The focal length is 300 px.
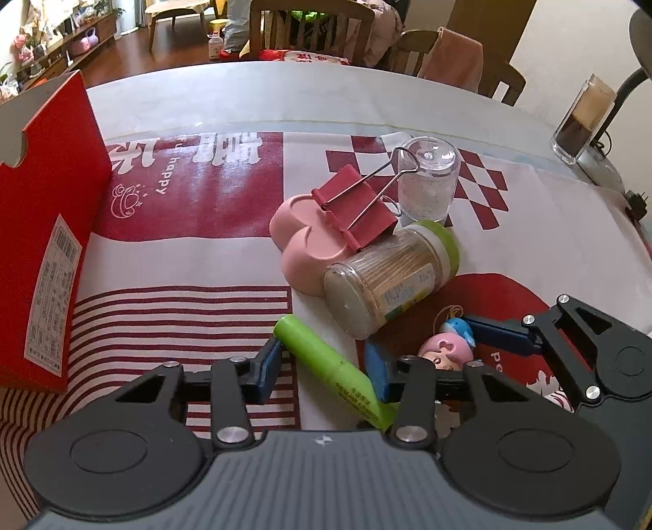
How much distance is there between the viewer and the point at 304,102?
0.315m

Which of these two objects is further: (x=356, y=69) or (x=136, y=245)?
(x=356, y=69)

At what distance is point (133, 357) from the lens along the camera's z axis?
15.1 centimetres

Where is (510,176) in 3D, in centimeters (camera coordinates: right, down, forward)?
(22.5, -11.6, 30.4)

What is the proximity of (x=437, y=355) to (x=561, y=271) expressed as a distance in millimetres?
204

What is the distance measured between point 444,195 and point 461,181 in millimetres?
105

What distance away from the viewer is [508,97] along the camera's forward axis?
73.4 centimetres

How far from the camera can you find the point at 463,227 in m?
0.229

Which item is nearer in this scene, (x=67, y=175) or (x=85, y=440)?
(x=85, y=440)

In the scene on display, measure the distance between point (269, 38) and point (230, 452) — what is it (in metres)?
1.859

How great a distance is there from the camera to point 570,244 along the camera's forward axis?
0.863 ft

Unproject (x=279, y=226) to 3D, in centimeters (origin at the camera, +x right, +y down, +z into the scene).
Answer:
(-2.9, -3.1, 20.1)

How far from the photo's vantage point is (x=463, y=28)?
1.375 metres

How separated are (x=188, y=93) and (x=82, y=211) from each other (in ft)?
0.729

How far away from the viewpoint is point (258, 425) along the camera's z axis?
0.145 meters

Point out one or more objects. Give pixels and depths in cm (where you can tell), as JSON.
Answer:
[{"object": "clear shaker", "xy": [428, 179]}, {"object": "red binder clip", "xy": [354, 208], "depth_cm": 18.3}, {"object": "green marker", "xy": [330, 367], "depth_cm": 14.3}, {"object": "tablecloth", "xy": [191, 195], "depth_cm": 21.9}, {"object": "pink dish", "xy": [301, 248], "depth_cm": 18.3}]

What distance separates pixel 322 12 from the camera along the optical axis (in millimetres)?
813

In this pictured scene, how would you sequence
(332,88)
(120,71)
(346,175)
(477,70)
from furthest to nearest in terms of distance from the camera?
(120,71) > (477,70) > (332,88) > (346,175)
